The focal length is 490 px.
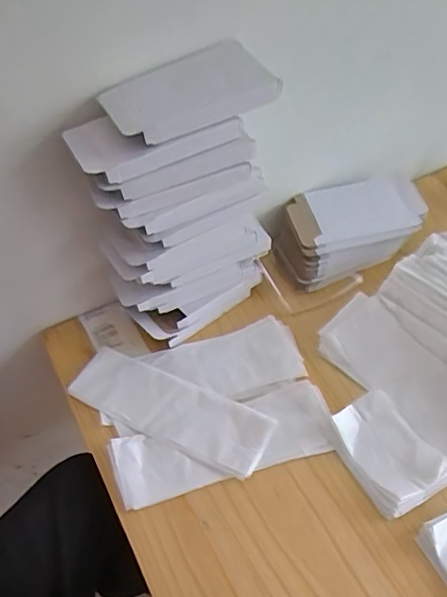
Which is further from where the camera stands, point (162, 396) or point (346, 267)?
point (346, 267)

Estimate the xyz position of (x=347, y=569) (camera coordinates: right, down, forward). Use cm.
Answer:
(12.6, 27.6, 44.5)

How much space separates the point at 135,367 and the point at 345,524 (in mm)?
315

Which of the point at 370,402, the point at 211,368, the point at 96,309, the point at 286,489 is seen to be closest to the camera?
the point at 286,489

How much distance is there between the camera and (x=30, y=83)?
1.490 feet

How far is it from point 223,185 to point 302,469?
0.31m

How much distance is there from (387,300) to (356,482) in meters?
0.23

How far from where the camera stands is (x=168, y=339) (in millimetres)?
636

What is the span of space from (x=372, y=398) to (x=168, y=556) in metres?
0.29

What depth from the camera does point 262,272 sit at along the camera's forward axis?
675mm

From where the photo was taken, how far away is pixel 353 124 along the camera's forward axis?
0.79 metres

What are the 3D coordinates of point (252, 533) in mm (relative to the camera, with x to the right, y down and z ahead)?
(30, 251, 475)

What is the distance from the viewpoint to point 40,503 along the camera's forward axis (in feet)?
1.73

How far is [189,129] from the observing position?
0.51 meters

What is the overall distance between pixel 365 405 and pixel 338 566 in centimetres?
18.6

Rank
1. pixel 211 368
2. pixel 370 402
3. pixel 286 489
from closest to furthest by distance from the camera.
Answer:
pixel 286 489, pixel 370 402, pixel 211 368

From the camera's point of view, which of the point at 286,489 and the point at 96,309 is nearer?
the point at 286,489

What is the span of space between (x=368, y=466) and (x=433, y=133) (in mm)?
602

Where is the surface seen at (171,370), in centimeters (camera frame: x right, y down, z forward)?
(-6.6, 9.8, 61.3)

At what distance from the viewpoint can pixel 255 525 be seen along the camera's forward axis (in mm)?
480

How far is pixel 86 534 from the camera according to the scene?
1.780 feet

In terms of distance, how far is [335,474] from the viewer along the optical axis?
1.685ft

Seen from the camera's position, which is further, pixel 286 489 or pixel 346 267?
pixel 346 267
